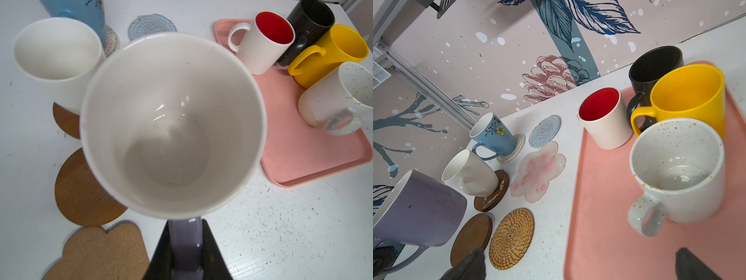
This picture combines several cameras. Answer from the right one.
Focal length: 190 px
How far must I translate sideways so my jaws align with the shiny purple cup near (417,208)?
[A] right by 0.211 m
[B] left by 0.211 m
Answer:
[B]
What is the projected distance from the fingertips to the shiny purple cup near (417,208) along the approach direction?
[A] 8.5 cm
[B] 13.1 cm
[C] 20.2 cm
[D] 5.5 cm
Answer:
[B]
